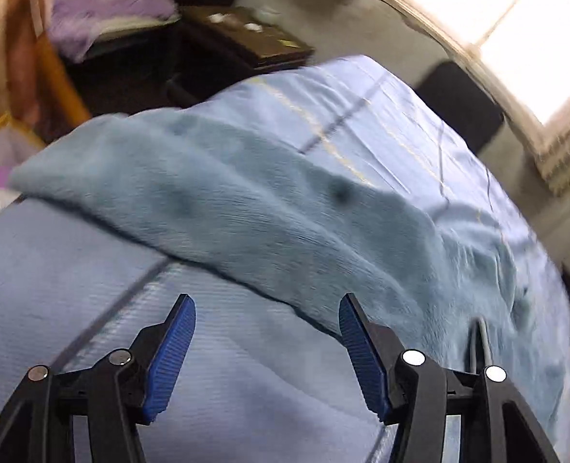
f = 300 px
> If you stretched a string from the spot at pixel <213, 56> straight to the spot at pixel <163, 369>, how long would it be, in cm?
129.1 centimeters.
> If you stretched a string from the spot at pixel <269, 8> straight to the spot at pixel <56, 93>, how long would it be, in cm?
130.0 centimeters.
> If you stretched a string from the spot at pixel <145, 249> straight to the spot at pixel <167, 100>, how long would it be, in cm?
135.6 centimeters.
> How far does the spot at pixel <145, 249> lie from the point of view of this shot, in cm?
13.6 centimeters.
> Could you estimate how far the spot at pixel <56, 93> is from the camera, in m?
0.299 meters.
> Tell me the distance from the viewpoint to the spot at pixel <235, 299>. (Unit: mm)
151 millimeters.
